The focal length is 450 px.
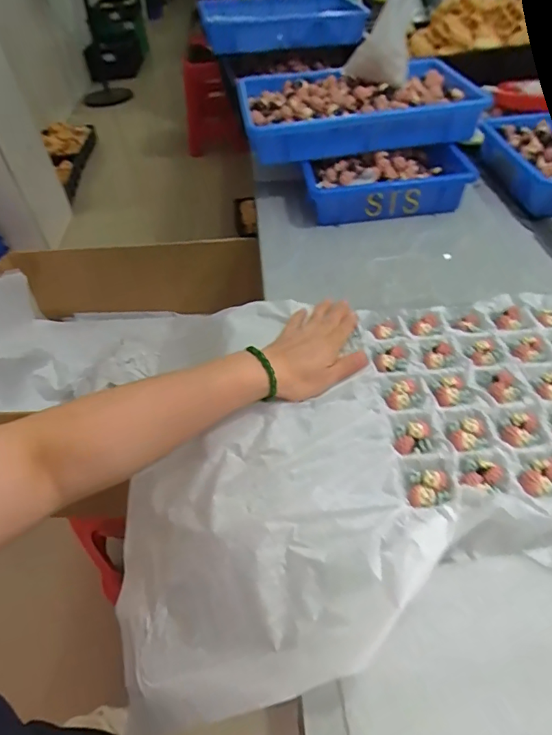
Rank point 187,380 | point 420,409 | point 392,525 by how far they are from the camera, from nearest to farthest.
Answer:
point 392,525, point 187,380, point 420,409

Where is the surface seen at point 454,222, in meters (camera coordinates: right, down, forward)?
(0.276, -0.225, 0.700)

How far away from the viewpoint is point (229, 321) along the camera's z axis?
52.4cm

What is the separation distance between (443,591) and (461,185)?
574 millimetres

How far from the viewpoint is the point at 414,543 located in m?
0.32

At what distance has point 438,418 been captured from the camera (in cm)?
40.9

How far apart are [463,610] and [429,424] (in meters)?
0.15

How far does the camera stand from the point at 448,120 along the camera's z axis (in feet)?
2.24

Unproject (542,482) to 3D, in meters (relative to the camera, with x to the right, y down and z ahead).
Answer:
(0.212, 0.092, 0.361)

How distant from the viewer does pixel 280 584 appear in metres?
0.33

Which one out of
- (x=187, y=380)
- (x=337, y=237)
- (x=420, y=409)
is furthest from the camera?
(x=337, y=237)

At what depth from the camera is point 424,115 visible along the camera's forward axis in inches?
25.95

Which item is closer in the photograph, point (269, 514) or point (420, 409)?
point (269, 514)

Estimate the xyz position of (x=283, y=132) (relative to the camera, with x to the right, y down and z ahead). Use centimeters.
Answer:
(1.1, -35.2, 67.6)

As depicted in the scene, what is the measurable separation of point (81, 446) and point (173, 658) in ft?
0.57

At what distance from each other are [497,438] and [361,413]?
0.12 metres

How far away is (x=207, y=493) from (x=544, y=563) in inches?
10.41

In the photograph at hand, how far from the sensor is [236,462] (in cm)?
38.5

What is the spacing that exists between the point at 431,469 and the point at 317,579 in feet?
0.42

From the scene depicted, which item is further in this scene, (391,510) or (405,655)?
(391,510)

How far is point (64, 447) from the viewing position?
0.34 metres

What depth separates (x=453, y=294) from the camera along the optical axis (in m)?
0.60

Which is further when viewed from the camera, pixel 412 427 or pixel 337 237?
pixel 337 237
